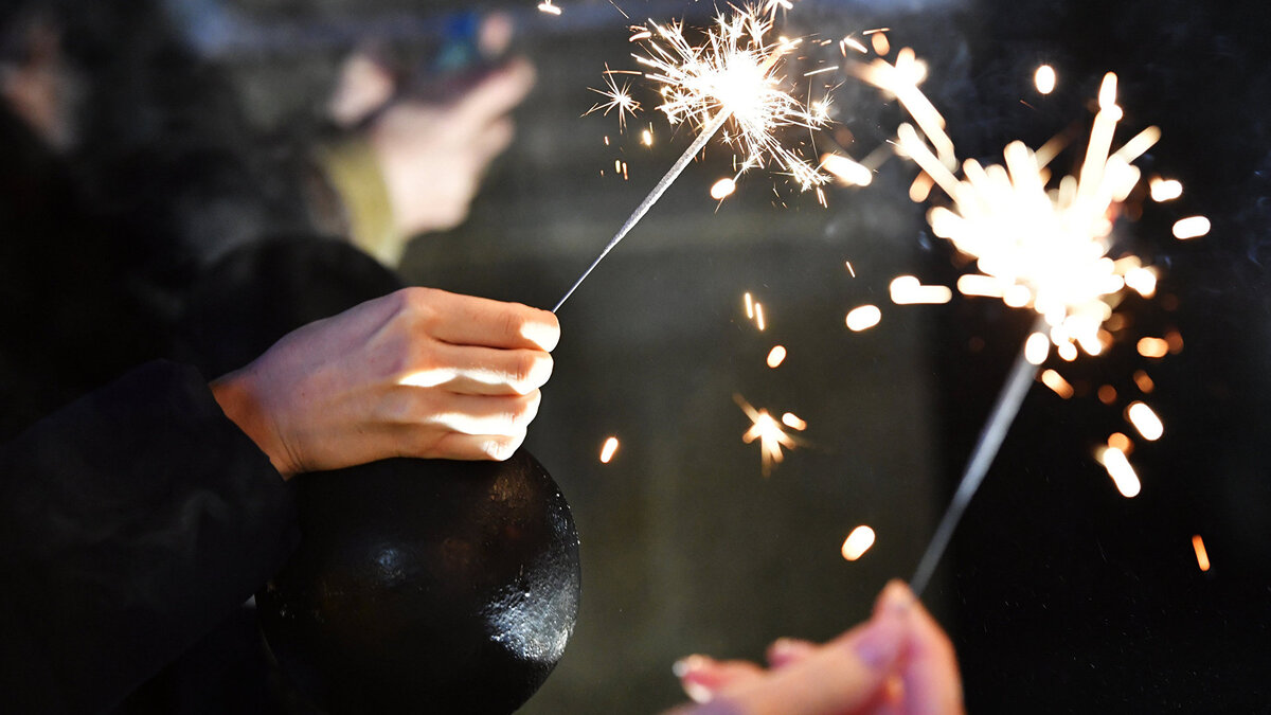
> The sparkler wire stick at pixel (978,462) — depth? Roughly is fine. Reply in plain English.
Around 312 millimeters.
